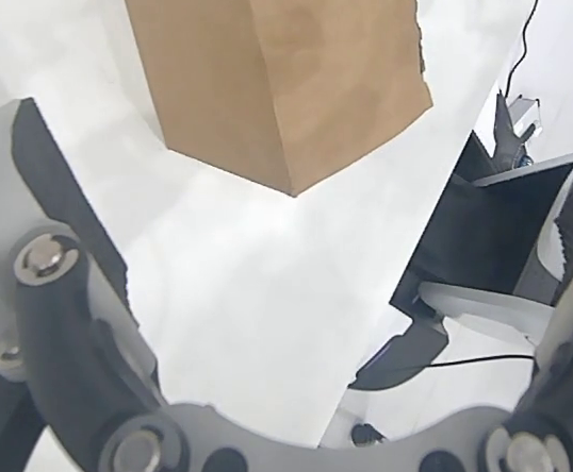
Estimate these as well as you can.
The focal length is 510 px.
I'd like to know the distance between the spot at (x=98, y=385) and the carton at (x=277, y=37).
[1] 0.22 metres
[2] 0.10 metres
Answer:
2
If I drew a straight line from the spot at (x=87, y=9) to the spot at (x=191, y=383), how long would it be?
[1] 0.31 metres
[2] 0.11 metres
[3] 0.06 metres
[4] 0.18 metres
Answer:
4
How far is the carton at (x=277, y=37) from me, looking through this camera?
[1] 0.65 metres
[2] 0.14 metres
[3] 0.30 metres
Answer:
2
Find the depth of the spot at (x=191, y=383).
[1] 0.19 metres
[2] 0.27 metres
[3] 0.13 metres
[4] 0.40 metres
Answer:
2
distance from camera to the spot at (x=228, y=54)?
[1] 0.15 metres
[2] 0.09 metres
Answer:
1
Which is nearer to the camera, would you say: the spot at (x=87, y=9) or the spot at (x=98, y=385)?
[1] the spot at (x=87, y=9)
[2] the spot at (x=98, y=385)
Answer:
2
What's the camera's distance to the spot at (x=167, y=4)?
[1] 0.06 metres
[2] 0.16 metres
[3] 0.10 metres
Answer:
2
